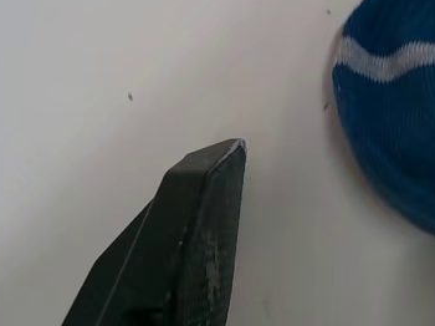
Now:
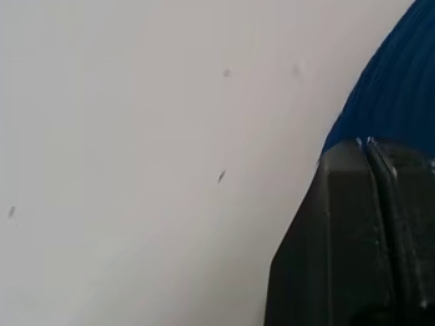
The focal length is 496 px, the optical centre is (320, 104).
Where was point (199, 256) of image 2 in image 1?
[319, 170]
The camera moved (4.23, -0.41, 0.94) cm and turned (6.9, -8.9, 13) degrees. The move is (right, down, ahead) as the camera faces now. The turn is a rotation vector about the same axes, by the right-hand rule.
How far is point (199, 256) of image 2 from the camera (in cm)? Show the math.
Match in image 1: (319, 170)
Lens distortion: small
With the camera's turn undone = (319, 170) rotated by (-6.9, 8.9, -13) degrees = (419, 223)
Disparity in x = 419 - 199 = 220 px
Pixels from centre = 419 - 320 = 99 px
Depth = (focal length × move right - pixels from centre × move ahead) / disparity = (496 × 4.23 - 99 × 0.94) / 220 = (2098.08 - 93.06) / 220 = 2005.02 / 220 = 9.1 cm
